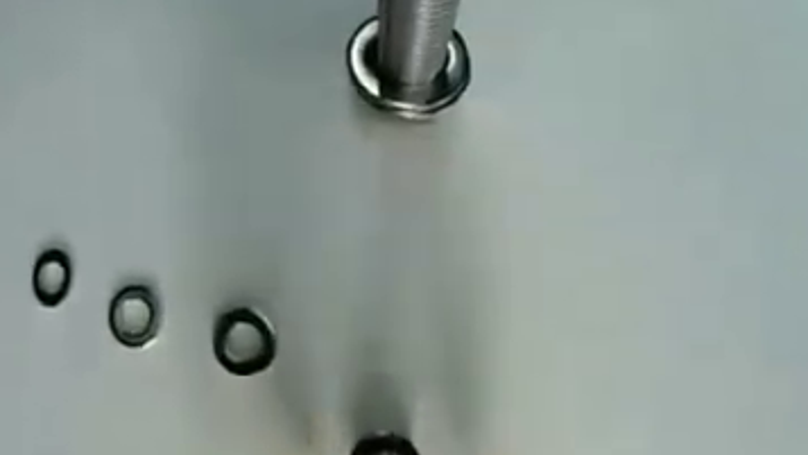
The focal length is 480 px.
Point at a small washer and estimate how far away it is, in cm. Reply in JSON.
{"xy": [238, 318], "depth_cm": 13.6}
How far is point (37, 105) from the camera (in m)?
0.148
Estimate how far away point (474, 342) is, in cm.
13.6
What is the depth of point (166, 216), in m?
0.141
